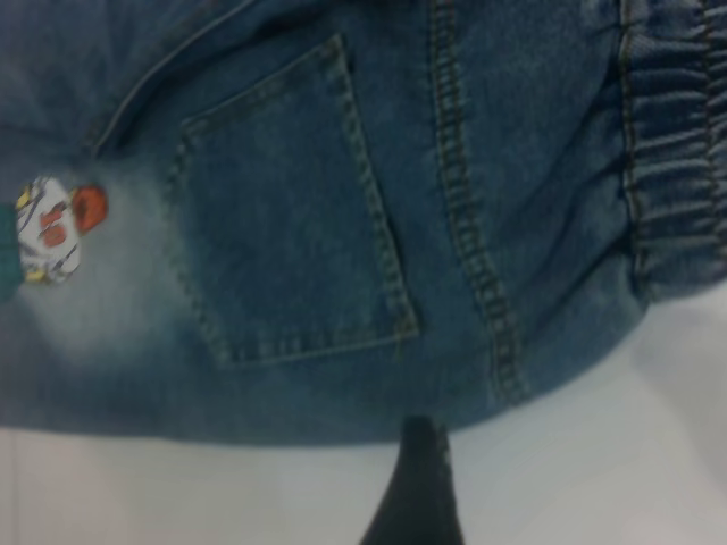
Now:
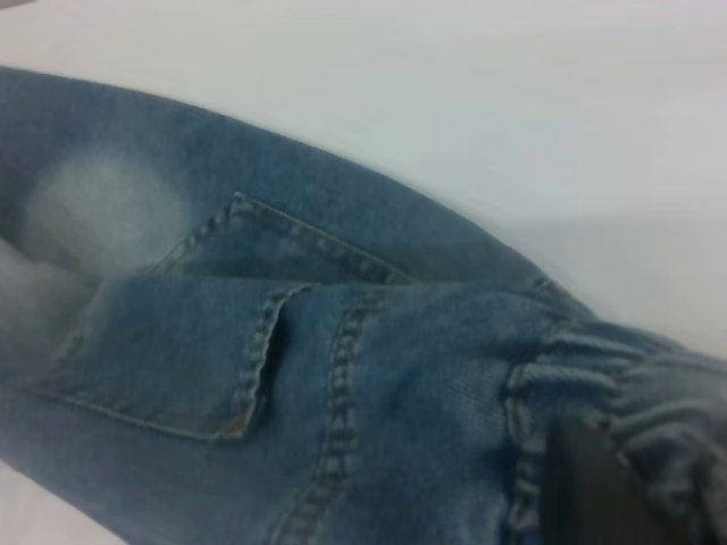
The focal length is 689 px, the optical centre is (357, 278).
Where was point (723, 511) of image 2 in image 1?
on the gripper
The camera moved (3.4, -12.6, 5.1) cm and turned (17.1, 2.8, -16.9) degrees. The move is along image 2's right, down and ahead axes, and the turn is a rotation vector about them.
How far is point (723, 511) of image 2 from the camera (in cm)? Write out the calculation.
Same point in image 1: it moves with the camera, so can't triangulate
Depth ≈ 10.9 cm
